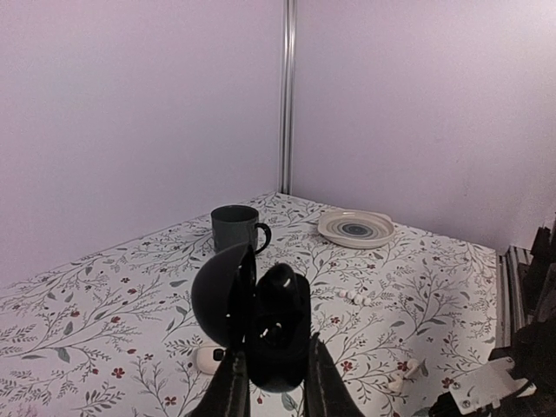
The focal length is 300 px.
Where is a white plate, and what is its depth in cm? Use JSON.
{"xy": [361, 228], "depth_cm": 69.9}
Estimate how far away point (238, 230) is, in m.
0.519
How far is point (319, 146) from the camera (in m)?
0.904
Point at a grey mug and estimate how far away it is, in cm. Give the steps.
Location: (236, 225)
Edge pixels: (212, 229), (269, 229)
Apparent size = 269 - 212 = 57 px
Real size ≈ 10.5 cm
Distance = focal length · real size / apparent size = 300 · 10.5 / 57 = 55.3 cm
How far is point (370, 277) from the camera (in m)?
0.509
